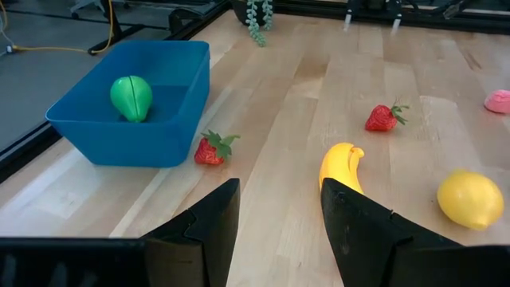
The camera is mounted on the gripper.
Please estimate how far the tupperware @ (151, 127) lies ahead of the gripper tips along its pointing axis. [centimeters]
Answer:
12.2 cm
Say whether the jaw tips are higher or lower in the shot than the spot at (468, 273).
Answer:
higher
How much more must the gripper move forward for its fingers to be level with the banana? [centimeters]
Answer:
12.0 cm
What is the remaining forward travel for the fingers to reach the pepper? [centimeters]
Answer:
21.3 cm
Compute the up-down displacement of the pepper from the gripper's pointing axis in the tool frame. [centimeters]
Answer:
up by 0.6 cm
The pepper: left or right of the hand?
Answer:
left
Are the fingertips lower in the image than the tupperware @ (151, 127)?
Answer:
yes
